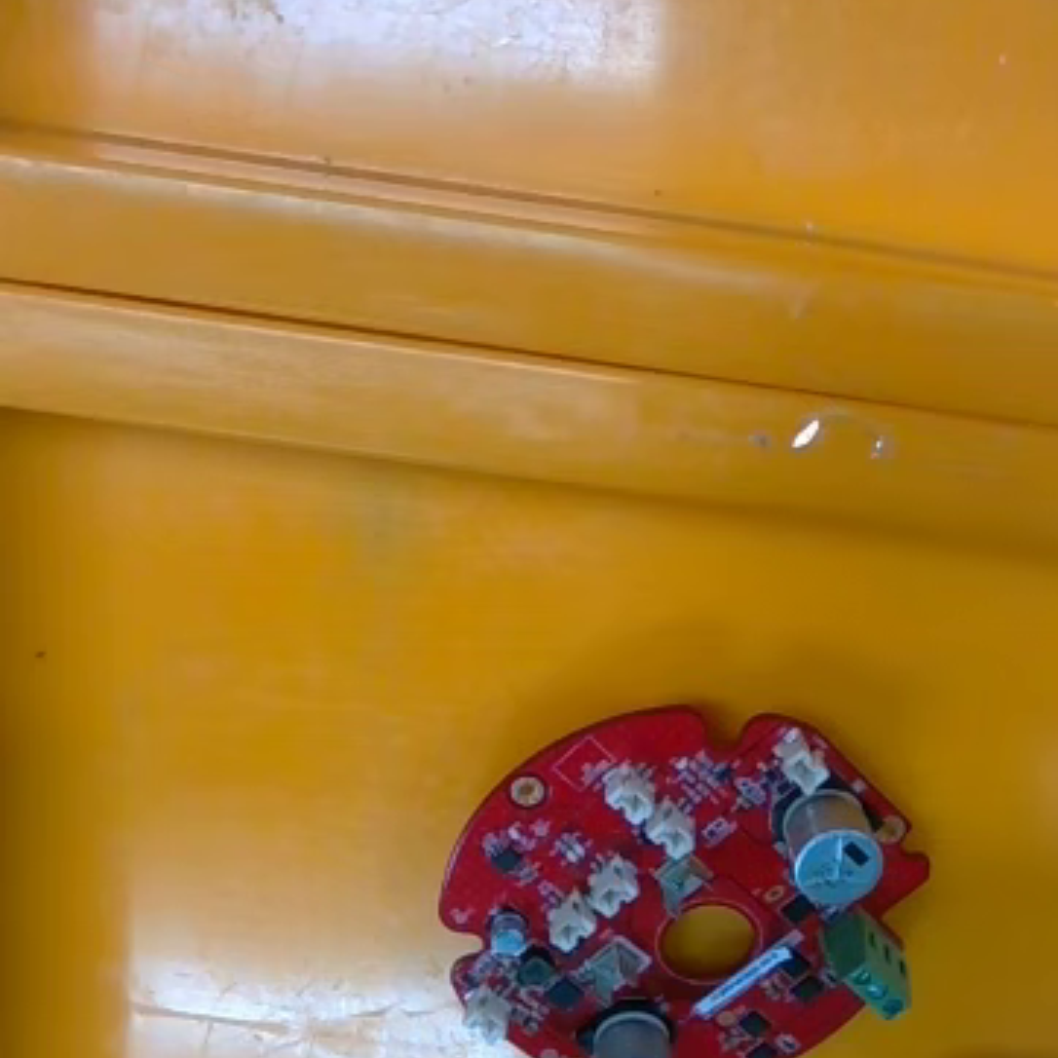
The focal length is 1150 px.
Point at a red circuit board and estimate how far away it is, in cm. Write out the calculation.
Location: (553, 828)
Edges: (446, 883), (886, 909)
Apparent size = sqrt((886 - 446)^2 + (909 - 883)^2) = 441 px
Physical size: about 8.6 cm
Distance from the camera = focal length * physical size / apparent size = 1150 * 8.6 / 441 = 22.4 cm
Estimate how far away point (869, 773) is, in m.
0.22
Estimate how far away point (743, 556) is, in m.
0.21
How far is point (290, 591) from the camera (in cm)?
21.4
